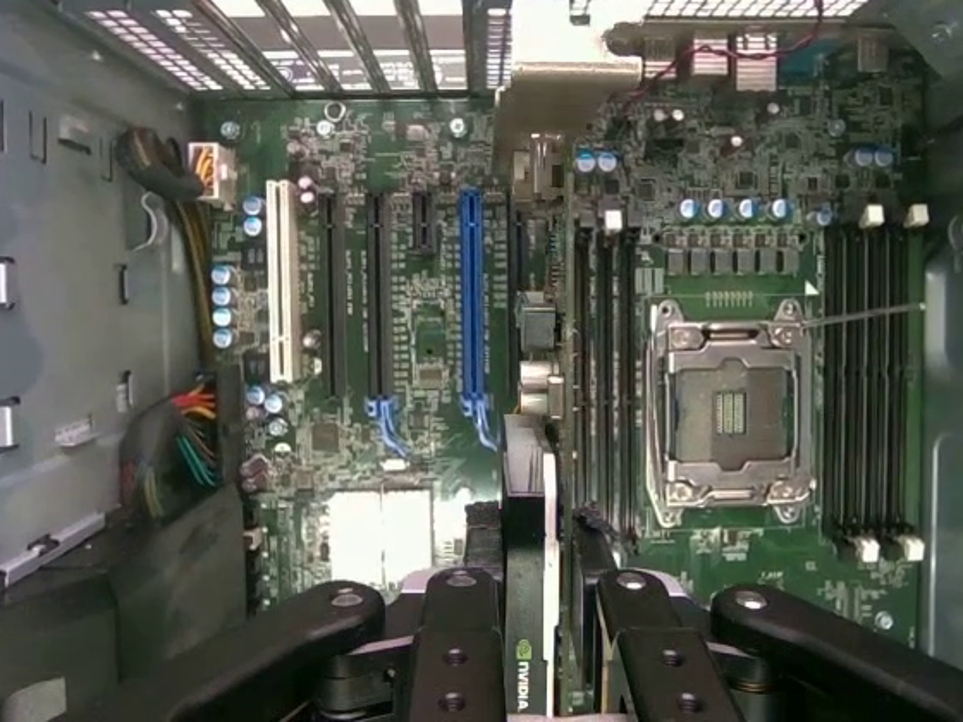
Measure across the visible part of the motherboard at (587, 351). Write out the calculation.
True size ≈ 31.1 cm
Opposite edges: (233, 360), (921, 344)
Apparent size = √((921 - 233)² + (360 - 344)²) = 688 px
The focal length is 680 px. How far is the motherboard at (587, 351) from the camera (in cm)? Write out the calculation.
Distance from the camera = focal length × true size / apparent size = 680 × 31.1 / 688 = 30.7 cm
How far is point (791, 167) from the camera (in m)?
0.30
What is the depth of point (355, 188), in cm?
29.9
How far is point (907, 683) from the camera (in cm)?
7.9
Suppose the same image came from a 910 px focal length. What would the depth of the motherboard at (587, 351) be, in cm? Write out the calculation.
Distance from the camera = focal length × true size / apparent size = 910 × 31.1 / 688 = 41.1 cm
